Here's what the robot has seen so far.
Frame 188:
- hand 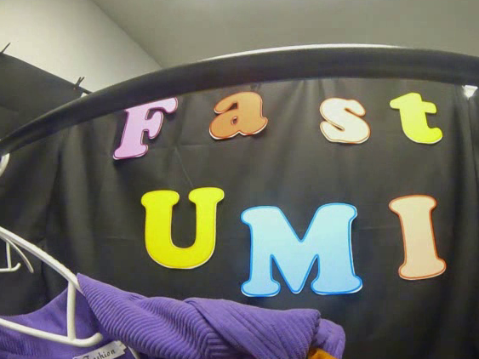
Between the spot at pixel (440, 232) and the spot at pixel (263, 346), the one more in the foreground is the spot at pixel (263, 346).
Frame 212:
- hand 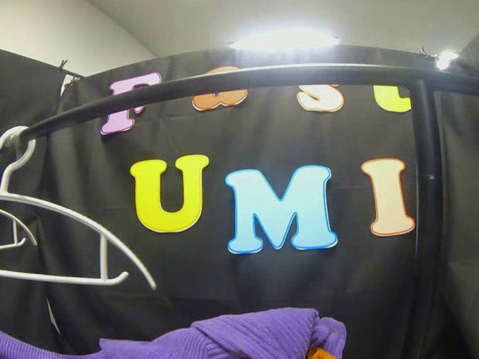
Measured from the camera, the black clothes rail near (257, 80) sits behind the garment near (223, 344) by 89 mm.
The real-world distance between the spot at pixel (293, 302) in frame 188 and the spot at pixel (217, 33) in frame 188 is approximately 2536 mm.
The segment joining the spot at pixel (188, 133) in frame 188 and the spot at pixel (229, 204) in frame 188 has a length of 379 mm.
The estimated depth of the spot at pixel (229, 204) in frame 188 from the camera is 941 mm.
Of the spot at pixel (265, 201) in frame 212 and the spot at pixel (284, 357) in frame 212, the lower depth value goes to the spot at pixel (284, 357) in frame 212.
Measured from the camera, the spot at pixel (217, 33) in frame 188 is 2250 mm away.
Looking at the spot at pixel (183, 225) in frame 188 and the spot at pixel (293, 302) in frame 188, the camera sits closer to the spot at pixel (293, 302) in frame 188.
